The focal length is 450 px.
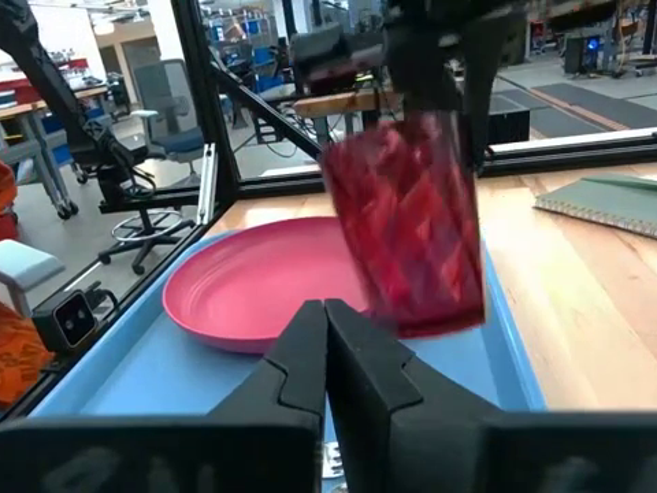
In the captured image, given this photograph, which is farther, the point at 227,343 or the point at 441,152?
the point at 227,343

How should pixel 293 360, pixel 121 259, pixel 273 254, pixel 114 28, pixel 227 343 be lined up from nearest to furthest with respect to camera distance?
pixel 293 360, pixel 227 343, pixel 273 254, pixel 121 259, pixel 114 28

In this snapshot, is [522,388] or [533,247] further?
[533,247]

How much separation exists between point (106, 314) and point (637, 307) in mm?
493

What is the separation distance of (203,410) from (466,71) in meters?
0.285

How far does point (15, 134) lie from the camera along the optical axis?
353.9 cm

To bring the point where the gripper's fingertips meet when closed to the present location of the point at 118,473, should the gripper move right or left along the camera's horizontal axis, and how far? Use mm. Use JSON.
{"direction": "left", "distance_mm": 17}

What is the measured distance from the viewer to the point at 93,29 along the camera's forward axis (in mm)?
4198

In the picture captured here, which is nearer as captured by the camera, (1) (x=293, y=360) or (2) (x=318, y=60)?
(1) (x=293, y=360)

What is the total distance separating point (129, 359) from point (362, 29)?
0.333 metres

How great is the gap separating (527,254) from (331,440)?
1.000ft

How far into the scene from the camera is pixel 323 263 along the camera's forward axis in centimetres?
50.8

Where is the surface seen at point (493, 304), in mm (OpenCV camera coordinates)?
(130, 46, 366)

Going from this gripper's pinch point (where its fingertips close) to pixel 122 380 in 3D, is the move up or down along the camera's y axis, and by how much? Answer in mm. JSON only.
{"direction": "down", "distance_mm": 96}

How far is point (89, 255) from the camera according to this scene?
3063 mm

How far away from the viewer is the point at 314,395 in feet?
0.202

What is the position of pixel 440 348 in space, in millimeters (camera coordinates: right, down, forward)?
(87, 81, 359)

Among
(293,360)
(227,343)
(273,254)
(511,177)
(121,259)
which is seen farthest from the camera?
(121,259)

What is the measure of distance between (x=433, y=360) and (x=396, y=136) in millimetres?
194

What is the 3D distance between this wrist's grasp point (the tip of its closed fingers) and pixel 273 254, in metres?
0.438

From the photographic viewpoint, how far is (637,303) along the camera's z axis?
14.97 inches

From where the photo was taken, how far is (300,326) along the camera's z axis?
0.087 m

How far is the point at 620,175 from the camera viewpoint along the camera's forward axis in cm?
62.5

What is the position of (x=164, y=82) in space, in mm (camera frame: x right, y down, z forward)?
(-1300, -1299, 3412)

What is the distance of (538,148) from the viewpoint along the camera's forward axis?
753mm

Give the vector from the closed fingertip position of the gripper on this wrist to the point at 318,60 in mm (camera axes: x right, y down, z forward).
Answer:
(-8, -135, 168)

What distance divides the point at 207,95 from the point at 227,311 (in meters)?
0.482
